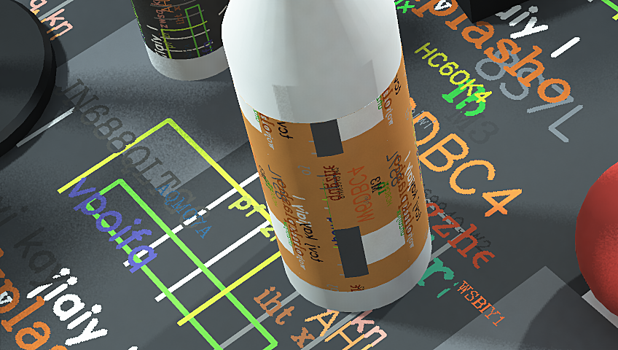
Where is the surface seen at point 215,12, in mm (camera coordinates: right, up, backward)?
(-44, 76, -755)

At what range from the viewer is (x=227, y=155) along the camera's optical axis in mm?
747

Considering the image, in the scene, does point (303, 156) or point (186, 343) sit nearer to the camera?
point (303, 156)

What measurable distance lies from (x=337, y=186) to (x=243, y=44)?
7.2 cm

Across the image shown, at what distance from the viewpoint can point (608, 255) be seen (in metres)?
0.616

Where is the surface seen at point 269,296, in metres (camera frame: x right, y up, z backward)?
(-0.017, -0.052, -0.692)

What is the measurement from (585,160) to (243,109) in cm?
18.1

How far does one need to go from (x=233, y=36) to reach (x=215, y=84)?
0.195 m

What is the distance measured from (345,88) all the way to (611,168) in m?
0.124

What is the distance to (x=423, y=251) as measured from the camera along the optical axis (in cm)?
67.9

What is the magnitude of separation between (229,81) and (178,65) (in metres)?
0.025

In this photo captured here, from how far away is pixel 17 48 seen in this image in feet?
2.601

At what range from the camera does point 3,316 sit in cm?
70.7

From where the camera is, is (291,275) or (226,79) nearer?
(291,275)

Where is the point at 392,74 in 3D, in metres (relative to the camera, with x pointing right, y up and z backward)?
(0.031, 0.037, -0.594)

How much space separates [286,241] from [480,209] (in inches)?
3.74

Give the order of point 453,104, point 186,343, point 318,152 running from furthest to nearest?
point 453,104
point 186,343
point 318,152

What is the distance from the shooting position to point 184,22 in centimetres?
75.0

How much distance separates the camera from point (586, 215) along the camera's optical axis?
63.0 centimetres

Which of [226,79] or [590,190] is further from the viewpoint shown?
[226,79]

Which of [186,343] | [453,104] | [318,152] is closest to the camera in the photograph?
[318,152]

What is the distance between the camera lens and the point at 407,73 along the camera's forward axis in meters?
0.762

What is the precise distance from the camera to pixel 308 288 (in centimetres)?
67.9
